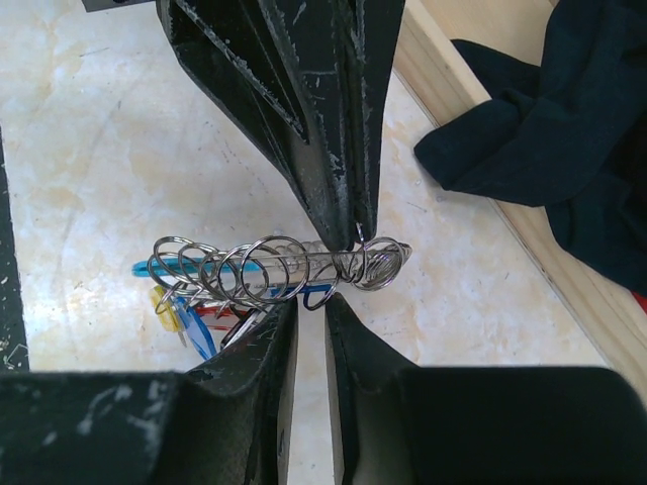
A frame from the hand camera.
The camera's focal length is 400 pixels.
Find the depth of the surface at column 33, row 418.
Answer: 34 mm
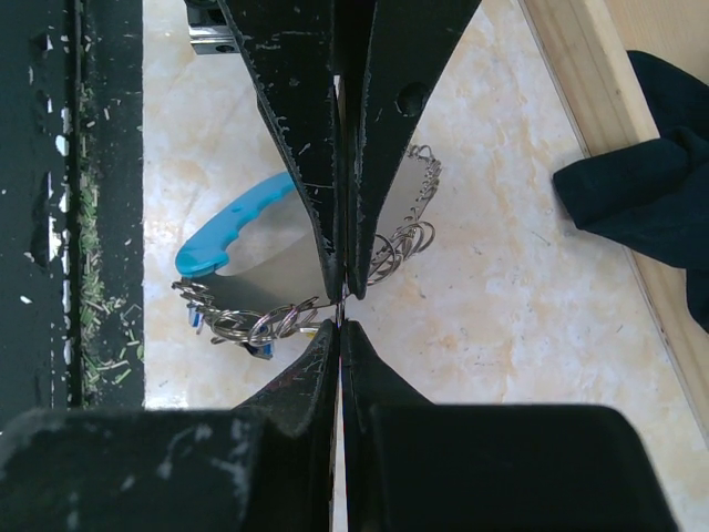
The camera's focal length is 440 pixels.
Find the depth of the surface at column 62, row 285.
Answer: 261 mm
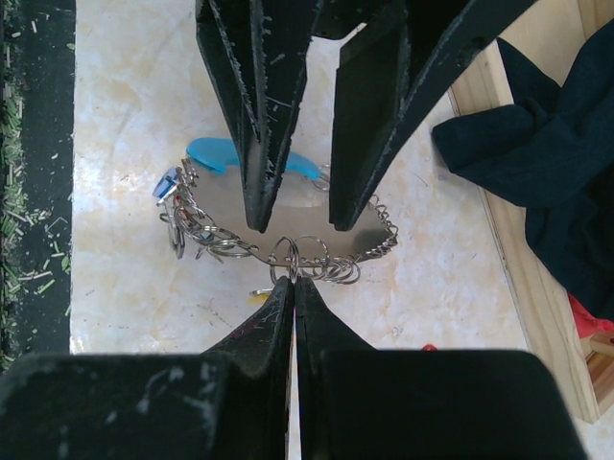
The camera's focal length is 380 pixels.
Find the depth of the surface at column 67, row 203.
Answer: 256 mm
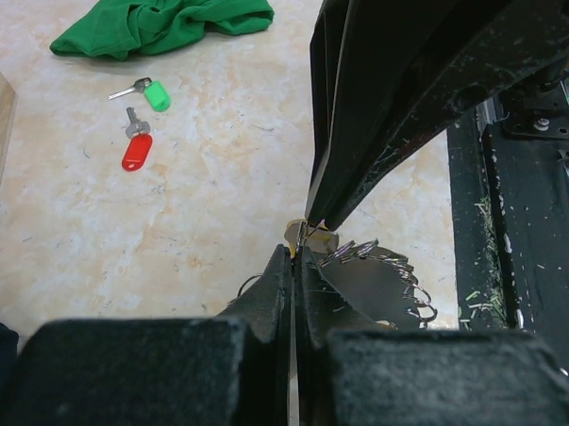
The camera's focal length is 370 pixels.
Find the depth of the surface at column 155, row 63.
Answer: 464 mm
